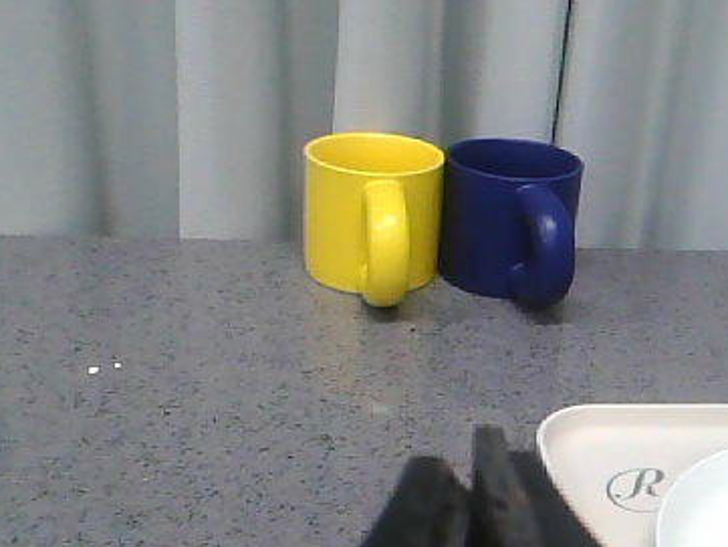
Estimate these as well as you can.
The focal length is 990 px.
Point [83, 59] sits 26 in from the camera.
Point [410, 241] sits 22 in from the camera.
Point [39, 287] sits 25 in from the camera.
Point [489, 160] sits 26 in from the camera.
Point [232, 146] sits 27 in from the camera.
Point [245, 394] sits 20 in from the camera.
